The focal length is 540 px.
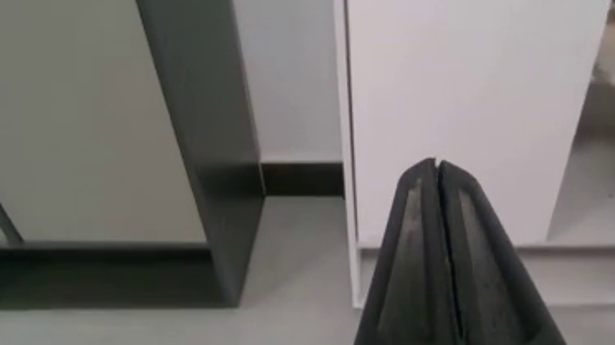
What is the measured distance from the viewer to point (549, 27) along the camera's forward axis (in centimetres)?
44.2

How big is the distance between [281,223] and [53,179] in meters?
0.330

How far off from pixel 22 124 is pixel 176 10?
0.189m

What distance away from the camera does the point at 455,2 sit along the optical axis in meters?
0.443

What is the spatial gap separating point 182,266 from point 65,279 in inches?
5.96

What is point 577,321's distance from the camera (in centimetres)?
65.5

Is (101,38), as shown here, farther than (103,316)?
No

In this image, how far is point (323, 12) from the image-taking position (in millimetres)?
730

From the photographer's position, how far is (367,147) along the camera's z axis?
21.60 inches

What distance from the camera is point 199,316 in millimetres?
732

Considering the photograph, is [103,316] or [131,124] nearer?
[131,124]

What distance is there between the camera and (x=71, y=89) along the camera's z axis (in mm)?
549

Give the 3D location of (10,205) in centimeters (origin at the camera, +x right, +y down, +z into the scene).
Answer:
(-32.0, 3.8, 64.7)

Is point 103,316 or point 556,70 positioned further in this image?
point 103,316

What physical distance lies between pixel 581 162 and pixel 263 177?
0.484m

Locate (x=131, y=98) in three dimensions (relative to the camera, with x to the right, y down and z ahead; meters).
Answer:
(-0.162, -0.069, 0.547)

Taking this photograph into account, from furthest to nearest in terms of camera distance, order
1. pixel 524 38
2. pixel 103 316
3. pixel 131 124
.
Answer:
pixel 103 316
pixel 131 124
pixel 524 38

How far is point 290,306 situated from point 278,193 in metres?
0.230

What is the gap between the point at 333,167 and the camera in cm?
86.5

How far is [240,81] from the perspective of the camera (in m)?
0.772

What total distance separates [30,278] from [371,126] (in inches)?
20.36

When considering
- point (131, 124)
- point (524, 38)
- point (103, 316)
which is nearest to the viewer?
point (524, 38)

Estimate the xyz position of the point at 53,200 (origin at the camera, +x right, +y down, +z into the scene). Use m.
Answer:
(-0.271, 0.032, 0.636)
